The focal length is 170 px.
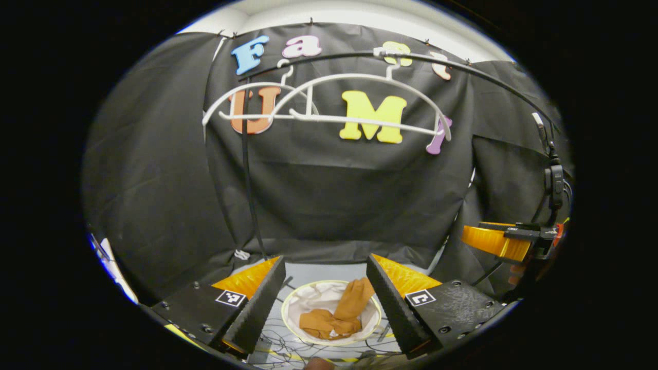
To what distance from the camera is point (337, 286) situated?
1.636 ft

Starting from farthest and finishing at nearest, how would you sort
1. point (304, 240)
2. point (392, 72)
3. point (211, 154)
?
point (304, 240) → point (211, 154) → point (392, 72)

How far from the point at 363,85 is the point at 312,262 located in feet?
4.117

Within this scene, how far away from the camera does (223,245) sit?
0.943 m

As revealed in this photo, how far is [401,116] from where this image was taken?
66.3 centimetres

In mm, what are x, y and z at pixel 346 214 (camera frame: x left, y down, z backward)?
(-100, 164, -905)

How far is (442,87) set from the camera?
54.8cm

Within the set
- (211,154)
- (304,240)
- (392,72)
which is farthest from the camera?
(304,240)

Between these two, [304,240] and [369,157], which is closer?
[369,157]

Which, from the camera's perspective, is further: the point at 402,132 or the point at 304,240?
the point at 304,240

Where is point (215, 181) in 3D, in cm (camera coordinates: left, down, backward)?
(69.9, -4.9, -84.4)

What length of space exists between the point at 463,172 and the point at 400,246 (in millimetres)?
708

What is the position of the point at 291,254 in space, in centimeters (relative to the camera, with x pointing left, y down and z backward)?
(26.6, 53.6, -106.1)

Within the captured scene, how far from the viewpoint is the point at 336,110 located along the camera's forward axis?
0.689m

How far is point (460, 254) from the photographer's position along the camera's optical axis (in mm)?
663

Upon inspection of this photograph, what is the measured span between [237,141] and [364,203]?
0.793 metres

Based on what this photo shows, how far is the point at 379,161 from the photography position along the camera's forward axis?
760mm

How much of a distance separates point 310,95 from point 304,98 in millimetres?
604

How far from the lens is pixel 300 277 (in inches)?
37.25

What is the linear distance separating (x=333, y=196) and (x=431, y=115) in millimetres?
718

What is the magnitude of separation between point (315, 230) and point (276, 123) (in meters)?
0.716

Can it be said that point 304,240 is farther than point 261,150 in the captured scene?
Yes

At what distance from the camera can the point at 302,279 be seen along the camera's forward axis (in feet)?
3.052
